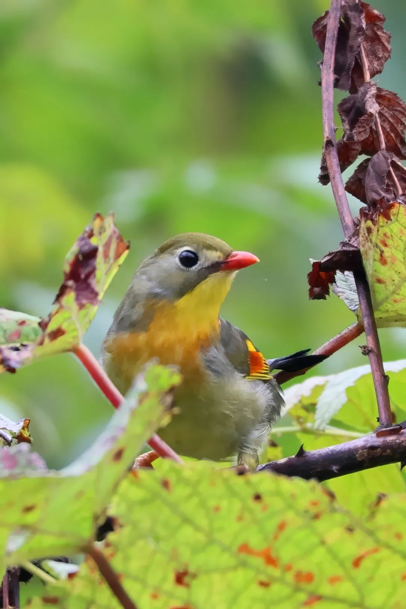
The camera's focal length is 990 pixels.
In camera coordinates, the bird has a depth of 42 cm.
